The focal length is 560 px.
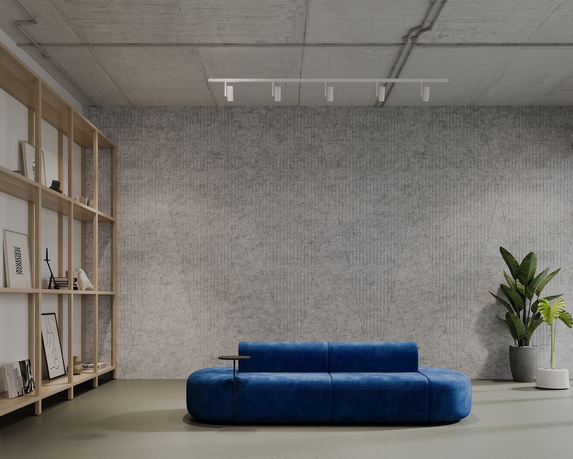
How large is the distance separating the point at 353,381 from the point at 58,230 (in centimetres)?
390

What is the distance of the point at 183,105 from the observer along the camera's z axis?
7645mm

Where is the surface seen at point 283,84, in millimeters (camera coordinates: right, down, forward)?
(-33, -1775, 6828)

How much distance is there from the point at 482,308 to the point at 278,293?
2.75 metres

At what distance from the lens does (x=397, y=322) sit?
7.46m

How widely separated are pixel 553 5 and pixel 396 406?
3767mm

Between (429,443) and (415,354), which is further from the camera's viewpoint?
(415,354)

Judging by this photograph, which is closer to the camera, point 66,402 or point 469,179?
point 66,402

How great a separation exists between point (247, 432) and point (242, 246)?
331 cm

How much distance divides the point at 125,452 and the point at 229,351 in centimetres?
347

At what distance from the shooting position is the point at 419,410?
479 centimetres

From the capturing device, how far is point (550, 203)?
761 cm

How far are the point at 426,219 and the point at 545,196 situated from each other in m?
1.66

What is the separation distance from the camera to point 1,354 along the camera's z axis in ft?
16.6

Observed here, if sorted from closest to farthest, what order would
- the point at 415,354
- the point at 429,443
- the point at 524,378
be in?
the point at 429,443 → the point at 415,354 → the point at 524,378

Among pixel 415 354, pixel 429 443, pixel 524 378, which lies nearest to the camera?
pixel 429 443

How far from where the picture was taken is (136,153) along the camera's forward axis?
7.64 meters

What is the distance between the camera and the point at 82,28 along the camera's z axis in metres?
5.36

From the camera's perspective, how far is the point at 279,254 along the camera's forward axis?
296 inches

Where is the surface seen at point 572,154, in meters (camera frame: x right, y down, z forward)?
(3.92, -1.02, 7.64)

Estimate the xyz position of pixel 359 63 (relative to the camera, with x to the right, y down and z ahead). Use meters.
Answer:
(0.81, -1.85, 6.23)

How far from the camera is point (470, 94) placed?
7.20 metres

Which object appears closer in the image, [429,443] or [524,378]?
[429,443]
